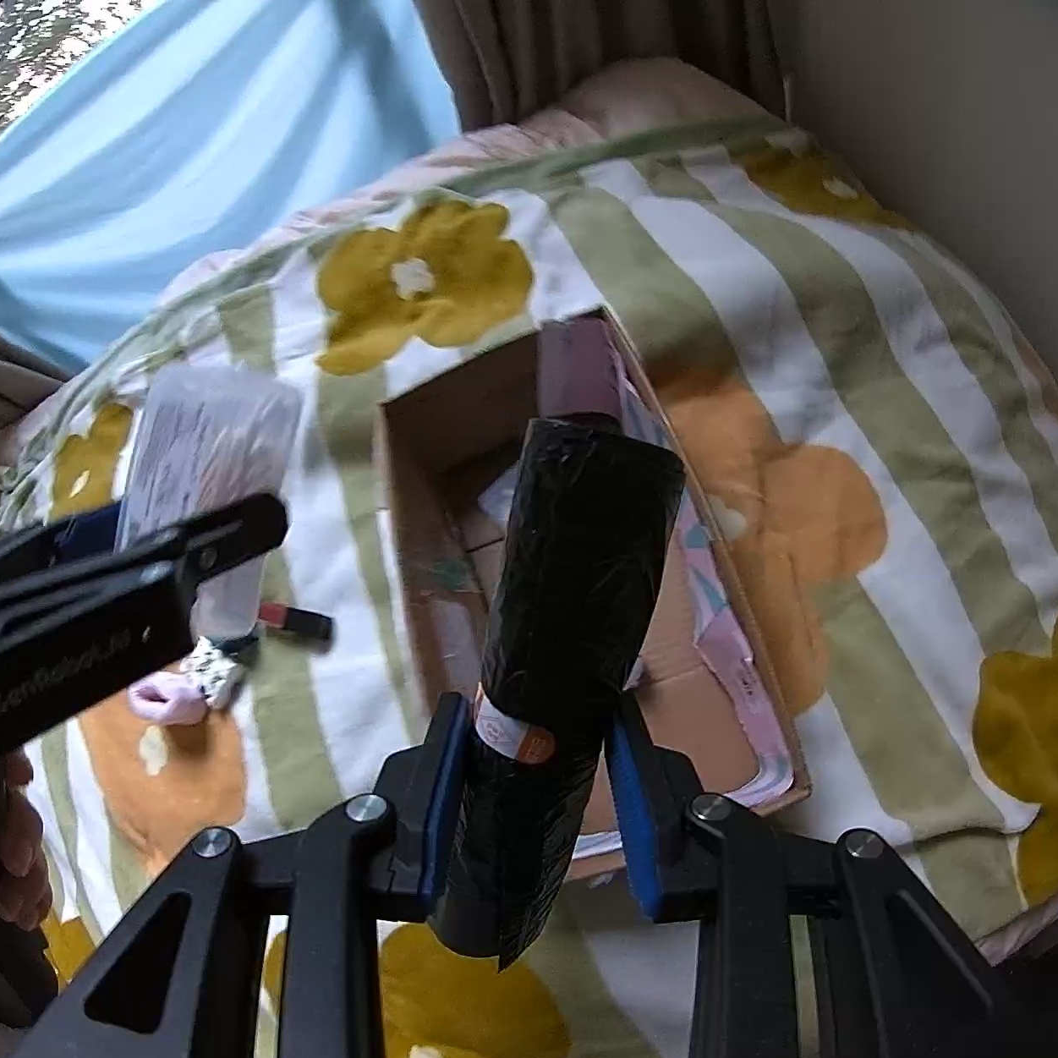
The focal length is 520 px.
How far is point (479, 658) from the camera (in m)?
0.304
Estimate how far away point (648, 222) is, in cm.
37.2
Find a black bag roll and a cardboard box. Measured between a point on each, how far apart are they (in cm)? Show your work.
Black bag roll: pixel (595, 498), depth: about 9.2 cm
Cardboard box: pixel (449, 436), depth: about 36.0 cm
Offset in the image plane: about 11.1 cm
Depth offset = 36.0 - 9.2 = 26.8 cm
Total distance = sqrt(offset in the image plane^2 + depth offset^2) = sqrt(11.1^2 + 26.8^2) = 29.0 cm
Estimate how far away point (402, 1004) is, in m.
0.248
